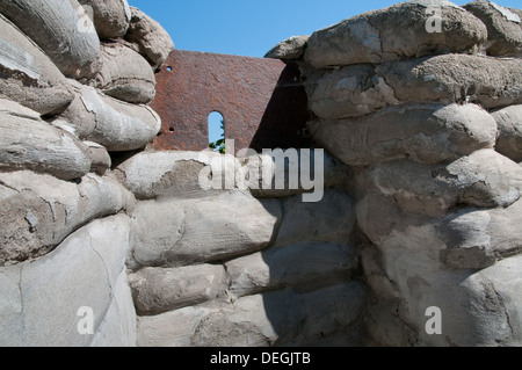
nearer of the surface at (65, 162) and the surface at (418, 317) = surface at (65, 162)
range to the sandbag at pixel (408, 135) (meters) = 1.75
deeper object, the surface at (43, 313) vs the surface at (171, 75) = surface at (171, 75)
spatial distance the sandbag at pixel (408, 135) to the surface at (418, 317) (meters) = 0.55
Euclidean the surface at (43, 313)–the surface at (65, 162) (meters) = 0.34
